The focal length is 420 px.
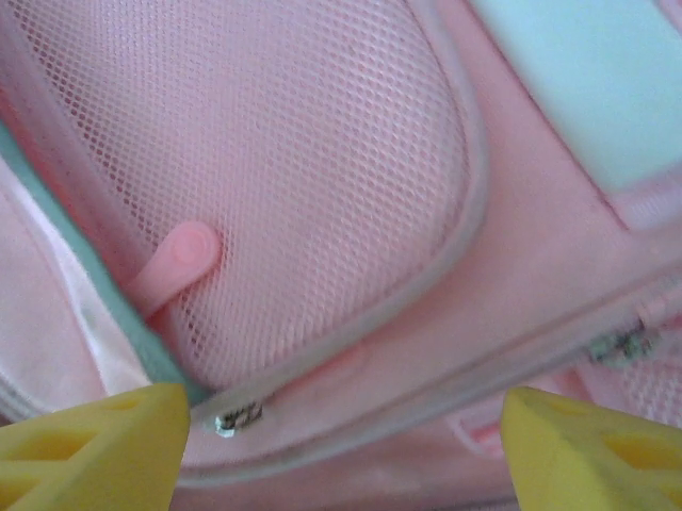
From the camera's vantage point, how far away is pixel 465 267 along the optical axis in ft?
0.323

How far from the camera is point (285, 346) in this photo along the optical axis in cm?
9.9

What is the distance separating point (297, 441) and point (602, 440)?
0.229ft

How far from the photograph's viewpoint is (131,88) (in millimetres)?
114

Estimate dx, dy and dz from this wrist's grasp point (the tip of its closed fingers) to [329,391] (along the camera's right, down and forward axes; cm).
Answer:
(-0.4, 0.1, 1.1)

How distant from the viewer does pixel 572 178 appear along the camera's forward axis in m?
0.094

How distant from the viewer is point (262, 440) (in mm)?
110

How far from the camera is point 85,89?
116 millimetres

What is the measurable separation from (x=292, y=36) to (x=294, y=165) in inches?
1.27

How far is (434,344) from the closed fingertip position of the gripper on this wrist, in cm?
2.6

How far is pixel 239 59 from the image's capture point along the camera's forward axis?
107 mm

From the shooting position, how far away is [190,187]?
109 mm

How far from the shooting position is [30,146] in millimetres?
107

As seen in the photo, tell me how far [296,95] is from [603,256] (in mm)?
80

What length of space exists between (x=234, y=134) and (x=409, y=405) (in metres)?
0.080

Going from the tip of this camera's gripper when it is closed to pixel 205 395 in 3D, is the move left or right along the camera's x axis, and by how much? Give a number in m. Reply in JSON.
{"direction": "left", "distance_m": 0.035}

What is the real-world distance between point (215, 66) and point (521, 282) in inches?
3.67

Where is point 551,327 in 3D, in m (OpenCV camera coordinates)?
(0.048, 0.016, 0.094)

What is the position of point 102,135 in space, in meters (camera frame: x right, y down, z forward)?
(-0.065, -0.033, 0.115)

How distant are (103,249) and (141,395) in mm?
43

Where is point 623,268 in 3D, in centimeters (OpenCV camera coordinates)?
(6.2, 0.3, 9.1)
